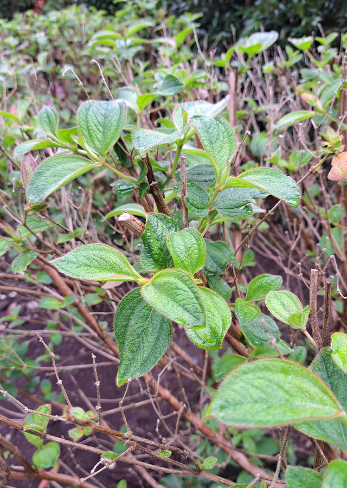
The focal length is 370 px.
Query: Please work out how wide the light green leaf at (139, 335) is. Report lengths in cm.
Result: 4.0 centimeters
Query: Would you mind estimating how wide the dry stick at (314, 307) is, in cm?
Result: 0.5 centimeters
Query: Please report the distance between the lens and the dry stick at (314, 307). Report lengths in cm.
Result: 27.4 centimeters
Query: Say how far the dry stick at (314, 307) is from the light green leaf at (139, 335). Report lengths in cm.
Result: 13.1 centimeters
